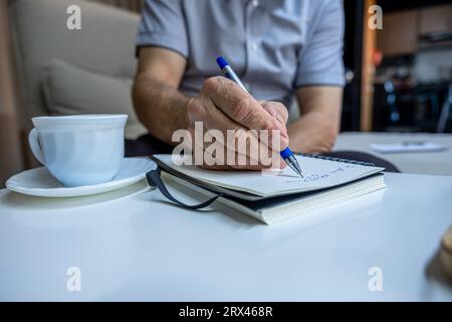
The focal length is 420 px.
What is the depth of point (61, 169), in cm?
40.0
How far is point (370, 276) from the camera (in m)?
0.263
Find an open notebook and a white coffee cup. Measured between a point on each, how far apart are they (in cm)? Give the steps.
Open notebook: at (278, 185), depth ≈ 35.8 cm
White coffee cup: at (79, 147), depth ≈ 38.9 cm
Offset across the image ≈ 18.3 cm
Depth offset = 38.9 - 35.8 = 3.1 cm
Total distance = √(offset across the image² + depth offset²) = √(18.3² + 3.1²) = 18.6 cm
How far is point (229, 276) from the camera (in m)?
0.270
